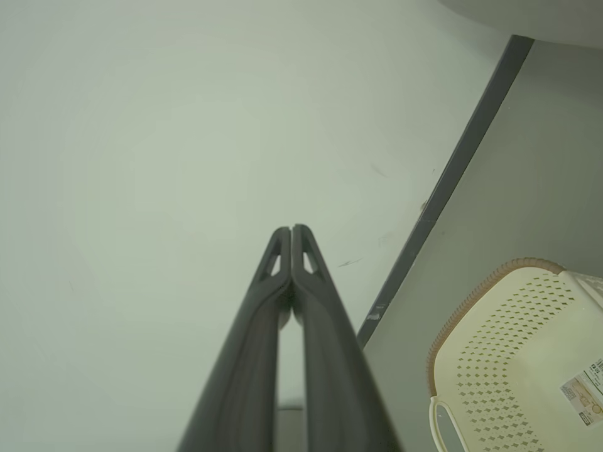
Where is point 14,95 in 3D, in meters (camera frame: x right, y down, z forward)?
(-0.408, -0.186, 0.395)

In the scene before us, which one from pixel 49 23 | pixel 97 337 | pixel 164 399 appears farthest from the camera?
pixel 164 399

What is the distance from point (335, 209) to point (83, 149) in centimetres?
46.9

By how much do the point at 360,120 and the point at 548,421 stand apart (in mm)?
513

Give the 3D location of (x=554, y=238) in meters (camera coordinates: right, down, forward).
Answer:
(0.355, 0.018, 0.452)

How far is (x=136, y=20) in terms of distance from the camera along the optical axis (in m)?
0.380

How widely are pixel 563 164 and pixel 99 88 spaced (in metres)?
0.667

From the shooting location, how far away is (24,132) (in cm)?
43.0

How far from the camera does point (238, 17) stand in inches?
16.05

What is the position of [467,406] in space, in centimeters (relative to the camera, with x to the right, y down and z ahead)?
(23.8, 25.9, 45.5)

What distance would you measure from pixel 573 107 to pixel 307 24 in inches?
15.11

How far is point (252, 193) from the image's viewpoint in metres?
0.596

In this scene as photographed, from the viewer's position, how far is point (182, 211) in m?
0.594

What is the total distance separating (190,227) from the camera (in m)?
0.622

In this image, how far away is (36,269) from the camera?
0.591 m

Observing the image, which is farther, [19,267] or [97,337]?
[97,337]

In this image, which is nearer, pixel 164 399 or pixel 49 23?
pixel 49 23

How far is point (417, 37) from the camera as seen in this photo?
0.466m

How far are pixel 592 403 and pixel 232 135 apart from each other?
611mm

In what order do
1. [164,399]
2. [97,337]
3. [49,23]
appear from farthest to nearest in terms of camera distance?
[164,399] > [97,337] > [49,23]

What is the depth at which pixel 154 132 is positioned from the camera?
1.586 ft

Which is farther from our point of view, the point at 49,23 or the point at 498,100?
the point at 498,100

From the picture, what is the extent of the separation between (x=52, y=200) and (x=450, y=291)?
77.2cm
